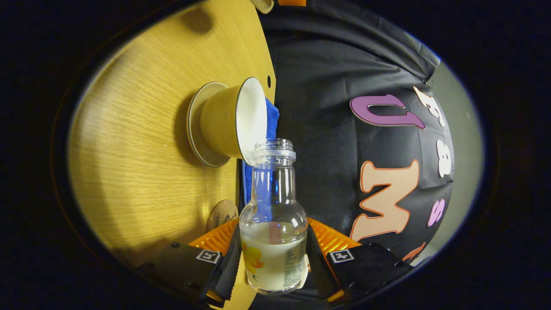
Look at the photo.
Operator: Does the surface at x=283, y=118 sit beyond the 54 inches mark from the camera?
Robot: No.
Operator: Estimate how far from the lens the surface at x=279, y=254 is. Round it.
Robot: 3 inches.
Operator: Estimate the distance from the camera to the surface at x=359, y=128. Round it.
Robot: 19 inches.
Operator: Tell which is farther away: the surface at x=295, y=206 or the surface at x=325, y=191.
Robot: The surface at x=325, y=191.
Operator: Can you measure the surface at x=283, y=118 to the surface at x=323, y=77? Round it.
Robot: 11 inches.
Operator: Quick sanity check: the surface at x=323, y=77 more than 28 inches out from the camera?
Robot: No.
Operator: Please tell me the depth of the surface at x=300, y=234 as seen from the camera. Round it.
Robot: 4 inches.
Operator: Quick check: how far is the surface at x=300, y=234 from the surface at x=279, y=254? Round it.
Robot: 1 inch.
